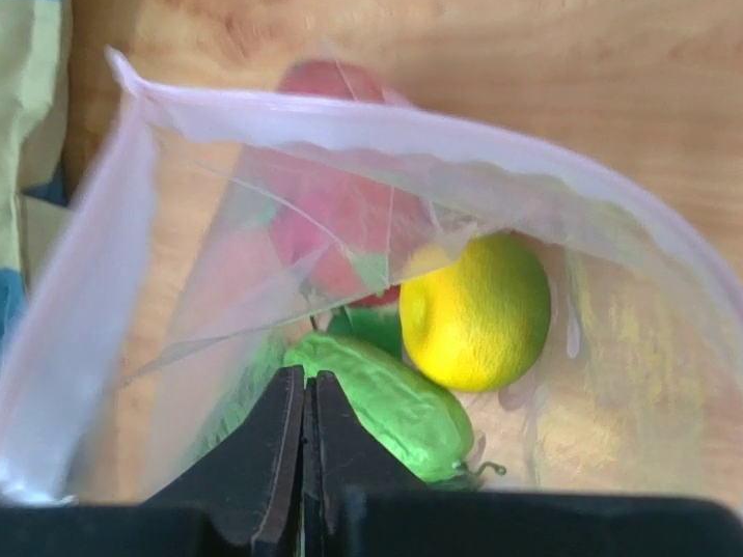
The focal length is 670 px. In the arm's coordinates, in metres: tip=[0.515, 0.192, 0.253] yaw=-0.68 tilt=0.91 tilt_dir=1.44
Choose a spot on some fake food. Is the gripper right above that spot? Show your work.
Fake food: at (473, 309)
Where the gripper would land: (520, 290)
Error right in the image ≈ -0.014 m
Error up in the image ≈ -0.008 m
Image right, in the arm's axes = (cos(yaw), sin(yaw)) = (cos(-0.68), sin(-0.68)) = (0.778, -0.629)
Image up, in the arm's axes = (-sin(yaw), cos(yaw)) = (0.629, 0.778)
Move = error right · image right + error up · image up = -0.014 · (0.778, -0.629) + (-0.008) · (0.629, 0.778) = (-0.016, 0.003) m
New position = tip + move = (0.515, 0.192) + (-0.016, 0.003) = (0.499, 0.195) m
Distance to move = √((-0.016)² + 0.003²) = 0.016 m
Lined up (within 0.02 m)? 0.016 < 0.02, so yes
